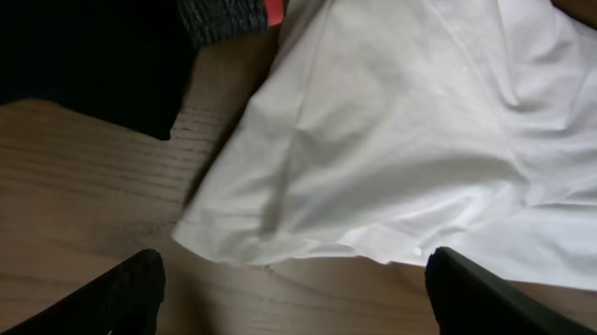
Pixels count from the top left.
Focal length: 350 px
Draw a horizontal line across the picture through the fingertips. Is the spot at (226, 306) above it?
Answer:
No.
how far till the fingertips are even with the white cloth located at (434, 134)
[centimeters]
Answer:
The white cloth located at (434, 134) is 15.2 cm ahead.
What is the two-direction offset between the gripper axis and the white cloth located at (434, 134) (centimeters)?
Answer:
To center the white cloth located at (434, 134) on the tool axis, the gripper moves 9.8 cm right and 2.9 cm down.
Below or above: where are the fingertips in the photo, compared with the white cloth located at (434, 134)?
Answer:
In the photo, the fingertips are below the white cloth located at (434, 134).
